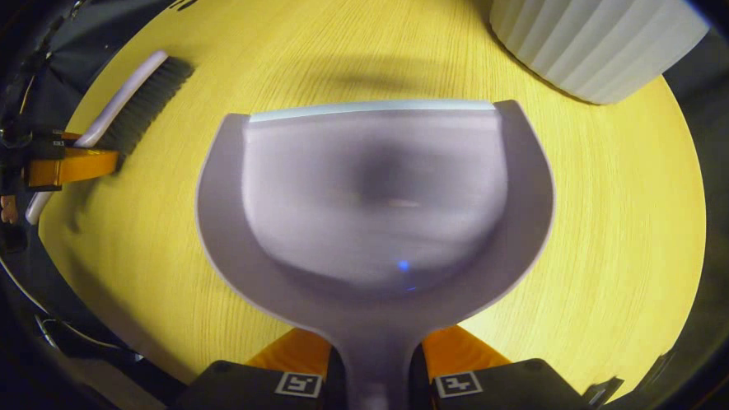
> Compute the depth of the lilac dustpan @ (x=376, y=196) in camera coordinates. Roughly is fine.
17 centimeters
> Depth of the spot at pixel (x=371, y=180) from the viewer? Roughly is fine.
17 centimeters
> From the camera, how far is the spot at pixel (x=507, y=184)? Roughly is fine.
15 centimeters
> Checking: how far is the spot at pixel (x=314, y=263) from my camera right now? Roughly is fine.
16 centimeters
